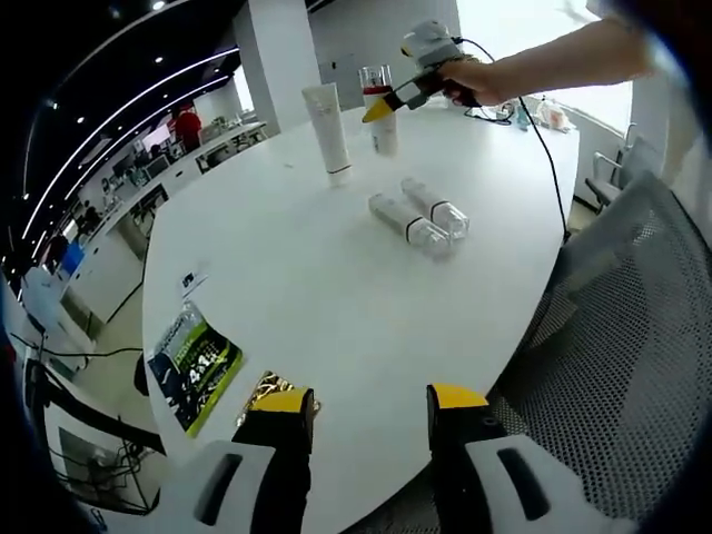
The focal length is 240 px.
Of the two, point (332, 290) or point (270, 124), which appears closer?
point (332, 290)

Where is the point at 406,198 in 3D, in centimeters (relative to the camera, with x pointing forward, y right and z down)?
(33.1, 5.8, -12.3)

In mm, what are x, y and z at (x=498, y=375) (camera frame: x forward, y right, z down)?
(159, 107, 76)

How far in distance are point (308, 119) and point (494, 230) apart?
2.87 metres

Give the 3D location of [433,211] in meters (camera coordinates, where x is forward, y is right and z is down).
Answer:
(0.270, 0.080, -0.085)

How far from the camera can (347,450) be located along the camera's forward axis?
0.460ft

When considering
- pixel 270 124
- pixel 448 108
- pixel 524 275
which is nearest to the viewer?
pixel 524 275

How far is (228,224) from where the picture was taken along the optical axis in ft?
1.25

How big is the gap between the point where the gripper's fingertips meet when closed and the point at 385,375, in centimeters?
6.0

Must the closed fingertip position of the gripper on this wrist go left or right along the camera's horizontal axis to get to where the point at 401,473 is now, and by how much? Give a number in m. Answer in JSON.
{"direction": "right", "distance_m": 0.026}

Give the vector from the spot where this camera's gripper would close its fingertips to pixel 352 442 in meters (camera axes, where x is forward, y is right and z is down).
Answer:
(0.020, -0.009, 0.068)

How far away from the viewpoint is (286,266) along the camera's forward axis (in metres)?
0.27

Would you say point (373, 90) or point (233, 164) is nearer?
point (373, 90)

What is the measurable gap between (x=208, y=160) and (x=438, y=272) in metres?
4.34

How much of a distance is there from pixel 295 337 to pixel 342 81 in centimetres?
362.4

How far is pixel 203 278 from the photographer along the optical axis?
0.949ft

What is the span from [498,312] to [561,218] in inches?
9.36

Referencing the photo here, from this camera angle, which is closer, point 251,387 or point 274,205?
point 251,387

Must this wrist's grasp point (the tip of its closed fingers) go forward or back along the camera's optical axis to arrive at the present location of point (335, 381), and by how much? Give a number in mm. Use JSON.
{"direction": "forward", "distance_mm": 54}

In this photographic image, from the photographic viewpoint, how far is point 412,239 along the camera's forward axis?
25.6 cm

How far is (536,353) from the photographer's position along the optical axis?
0.544 feet

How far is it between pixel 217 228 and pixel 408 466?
469mm

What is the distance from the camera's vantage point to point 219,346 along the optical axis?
0.21 metres

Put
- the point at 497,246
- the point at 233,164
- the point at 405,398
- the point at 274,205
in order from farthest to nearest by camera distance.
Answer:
the point at 233,164, the point at 274,205, the point at 497,246, the point at 405,398

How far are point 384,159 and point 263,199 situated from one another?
264 mm

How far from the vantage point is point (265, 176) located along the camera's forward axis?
0.51 metres

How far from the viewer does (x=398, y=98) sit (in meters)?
0.25
